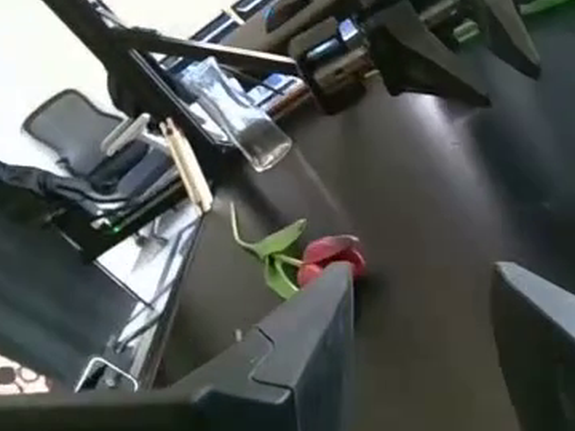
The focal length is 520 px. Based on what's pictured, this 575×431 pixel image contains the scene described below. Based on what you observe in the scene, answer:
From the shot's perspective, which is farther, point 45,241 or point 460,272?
point 45,241

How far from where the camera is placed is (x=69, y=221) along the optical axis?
88.0cm

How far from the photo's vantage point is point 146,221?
2.811 feet

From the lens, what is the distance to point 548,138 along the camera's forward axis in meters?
0.336

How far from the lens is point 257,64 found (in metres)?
0.724

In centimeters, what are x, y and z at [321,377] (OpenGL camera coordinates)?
(0.5, -2.2, -7.1)

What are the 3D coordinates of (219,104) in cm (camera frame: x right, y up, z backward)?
(-8.4, 14.5, -69.9)

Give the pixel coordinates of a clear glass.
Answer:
[254,139]

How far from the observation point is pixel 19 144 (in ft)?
11.057

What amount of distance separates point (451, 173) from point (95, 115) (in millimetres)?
3422

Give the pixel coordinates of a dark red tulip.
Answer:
[329, 257]

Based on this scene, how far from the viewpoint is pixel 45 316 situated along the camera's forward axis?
99.58 inches

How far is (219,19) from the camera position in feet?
10.241

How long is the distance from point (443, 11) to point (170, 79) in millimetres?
515

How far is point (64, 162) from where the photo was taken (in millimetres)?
3448

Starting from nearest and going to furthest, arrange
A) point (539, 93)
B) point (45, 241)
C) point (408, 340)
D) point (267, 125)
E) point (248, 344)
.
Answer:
1. point (248, 344)
2. point (408, 340)
3. point (539, 93)
4. point (267, 125)
5. point (45, 241)

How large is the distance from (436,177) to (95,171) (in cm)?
326.0

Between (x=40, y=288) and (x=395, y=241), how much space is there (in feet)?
8.248

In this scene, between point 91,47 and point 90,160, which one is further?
point 90,160
